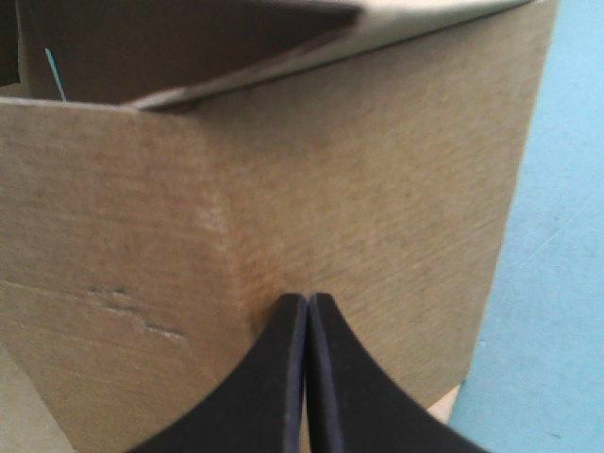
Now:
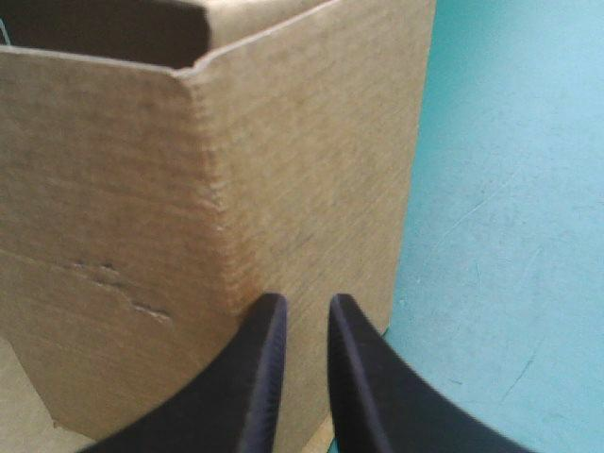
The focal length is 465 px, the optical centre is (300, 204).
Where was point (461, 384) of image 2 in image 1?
[560, 437]
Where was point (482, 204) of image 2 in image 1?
[560, 232]
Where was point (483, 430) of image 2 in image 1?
on the gripper
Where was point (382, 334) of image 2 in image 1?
[465, 381]
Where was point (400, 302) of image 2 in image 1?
[481, 344]
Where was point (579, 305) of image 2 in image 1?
out of view
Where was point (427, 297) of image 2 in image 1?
[511, 338]
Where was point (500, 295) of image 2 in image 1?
[593, 335]
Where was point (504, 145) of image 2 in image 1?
[576, 167]
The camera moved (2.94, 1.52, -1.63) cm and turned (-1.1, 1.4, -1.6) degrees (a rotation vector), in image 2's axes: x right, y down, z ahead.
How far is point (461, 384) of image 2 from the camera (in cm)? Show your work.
Same point in image 1: (560, 437)
Lens distortion: small
Corrected for the turn = (560, 437) rotated by (1.1, -1.4, 1.6) degrees = (537, 430)
Parallax in x = 537 − 461 = 76 px
Pixels from centre = 537 − 300 = 237 px
Depth = (focal length × move right − pixels from centre × move ahead) / parallax = (465 × 2.94 − 237 × (-1.63)) / 76 = (1367.1 − (-386.31)) / 76 = 1753.41 / 76 = 23.1 cm
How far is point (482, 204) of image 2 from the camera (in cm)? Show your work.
Same point in image 1: (560, 232)
Lens distortion: small
Corrected for the turn = (560, 232) rotated by (1.1, -1.4, 1.6) degrees = (544, 230)
Parallax in x = 544 − 482 = 62 px
Pixels from centre = 544 − 300 = 244 px
Depth = (focal length × move right − pixels from centre × move ahead) / parallax = (465 × 2.94 − 244 × (-1.63)) / 62 = (1367.1 − (-397.72)) / 62 = 1764.82 / 62 = 28.5 cm
